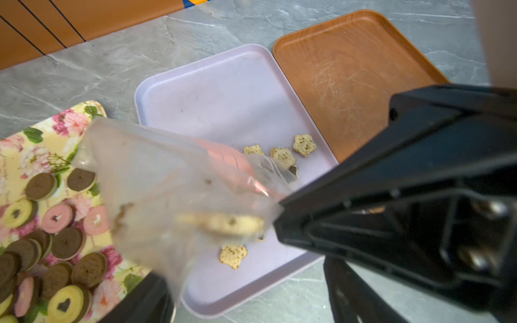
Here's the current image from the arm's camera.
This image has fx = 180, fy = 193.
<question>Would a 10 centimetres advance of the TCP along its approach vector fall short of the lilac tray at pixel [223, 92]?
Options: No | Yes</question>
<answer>Yes</answer>
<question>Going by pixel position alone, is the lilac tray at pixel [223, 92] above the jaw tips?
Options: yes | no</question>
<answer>yes</answer>
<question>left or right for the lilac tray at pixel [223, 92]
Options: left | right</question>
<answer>left</answer>
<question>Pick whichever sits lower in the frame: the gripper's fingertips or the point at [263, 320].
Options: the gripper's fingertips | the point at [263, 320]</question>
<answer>the point at [263, 320]</answer>
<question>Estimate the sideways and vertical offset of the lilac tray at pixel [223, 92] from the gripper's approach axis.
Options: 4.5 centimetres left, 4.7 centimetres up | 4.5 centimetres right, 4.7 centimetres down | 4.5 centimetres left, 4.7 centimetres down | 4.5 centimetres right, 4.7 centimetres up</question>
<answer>4.5 centimetres left, 4.7 centimetres up</answer>
